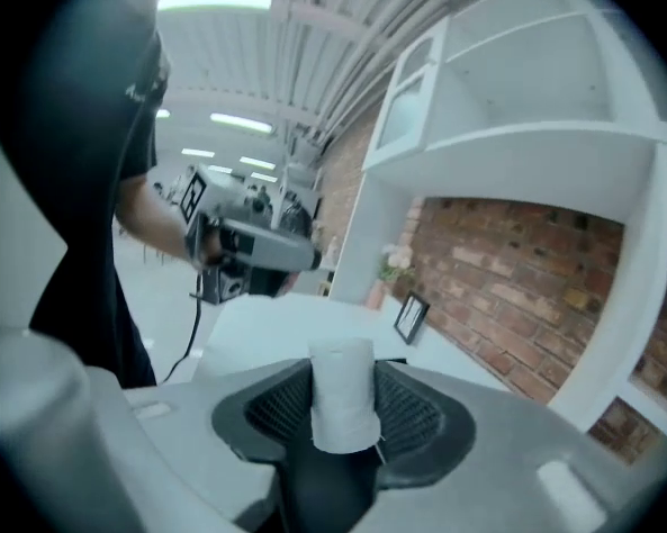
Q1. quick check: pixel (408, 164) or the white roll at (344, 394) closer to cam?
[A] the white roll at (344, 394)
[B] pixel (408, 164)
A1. [A]

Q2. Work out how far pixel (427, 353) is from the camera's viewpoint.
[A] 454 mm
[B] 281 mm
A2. [A]

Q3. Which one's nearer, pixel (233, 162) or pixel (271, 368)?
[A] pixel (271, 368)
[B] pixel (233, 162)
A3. [A]

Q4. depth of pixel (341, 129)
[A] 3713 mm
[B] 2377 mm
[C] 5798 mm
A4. [B]

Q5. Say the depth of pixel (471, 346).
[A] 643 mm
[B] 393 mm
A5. [B]

